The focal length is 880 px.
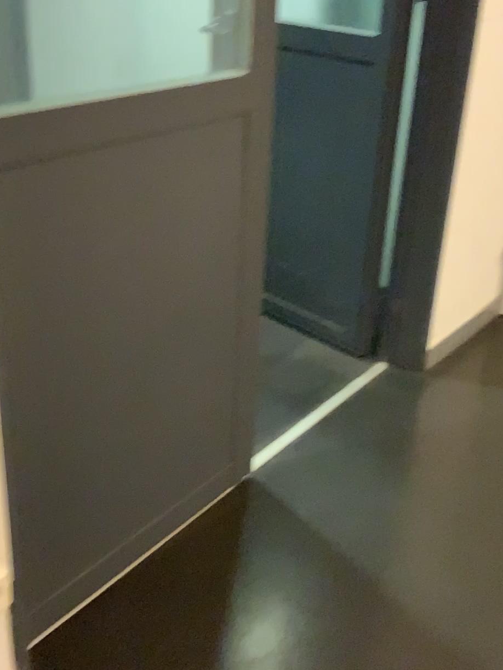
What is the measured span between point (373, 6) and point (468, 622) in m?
1.92

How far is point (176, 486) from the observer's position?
79.8 inches

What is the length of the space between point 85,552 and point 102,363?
42 cm

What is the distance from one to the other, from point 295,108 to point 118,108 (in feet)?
4.98

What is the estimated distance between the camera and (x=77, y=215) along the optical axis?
4.98 ft

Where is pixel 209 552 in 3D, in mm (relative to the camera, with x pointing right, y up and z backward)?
(-99, -506, -2029)

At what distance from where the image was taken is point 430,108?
2.66 metres

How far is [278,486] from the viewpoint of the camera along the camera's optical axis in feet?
7.49

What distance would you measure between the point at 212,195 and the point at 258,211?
18 cm

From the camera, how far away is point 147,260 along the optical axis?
1.71 metres

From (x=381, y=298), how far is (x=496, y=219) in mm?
509

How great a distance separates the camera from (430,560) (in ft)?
6.68

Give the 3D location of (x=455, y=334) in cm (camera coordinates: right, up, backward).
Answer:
(71, 0, -306)

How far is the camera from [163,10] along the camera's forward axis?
1570 millimetres

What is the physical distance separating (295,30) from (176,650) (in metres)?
1.98

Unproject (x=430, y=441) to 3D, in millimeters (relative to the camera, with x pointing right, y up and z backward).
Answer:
(514, -305, -2509)

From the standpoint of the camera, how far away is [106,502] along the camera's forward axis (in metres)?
1.83

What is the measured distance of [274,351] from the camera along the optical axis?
2.97 m
